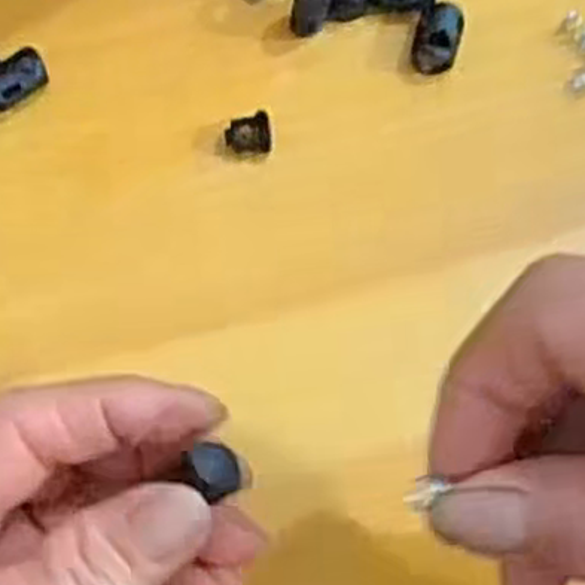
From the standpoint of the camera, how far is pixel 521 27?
0.353 metres

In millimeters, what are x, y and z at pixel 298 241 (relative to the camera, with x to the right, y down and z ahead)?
(2, -15, 321)

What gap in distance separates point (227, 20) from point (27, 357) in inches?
4.88

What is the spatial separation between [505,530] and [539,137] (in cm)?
17.2

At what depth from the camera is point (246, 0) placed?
0.348 meters

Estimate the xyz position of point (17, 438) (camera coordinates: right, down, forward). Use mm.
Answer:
(-57, 30, 217)

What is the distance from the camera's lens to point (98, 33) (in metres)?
0.341

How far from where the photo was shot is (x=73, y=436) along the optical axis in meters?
0.219

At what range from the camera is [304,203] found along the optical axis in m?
0.324

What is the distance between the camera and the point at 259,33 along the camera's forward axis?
0.344m

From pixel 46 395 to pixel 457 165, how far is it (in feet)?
0.535

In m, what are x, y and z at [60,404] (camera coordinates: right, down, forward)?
(-0.049, 0.023, 0.218)

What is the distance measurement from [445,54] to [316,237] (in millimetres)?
70

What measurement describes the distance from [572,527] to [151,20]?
8.70 inches

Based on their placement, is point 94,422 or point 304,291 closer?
point 94,422

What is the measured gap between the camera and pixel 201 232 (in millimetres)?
321

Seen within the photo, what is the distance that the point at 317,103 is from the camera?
33.5 centimetres

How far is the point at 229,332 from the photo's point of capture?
0.315 meters

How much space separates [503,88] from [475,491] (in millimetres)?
177
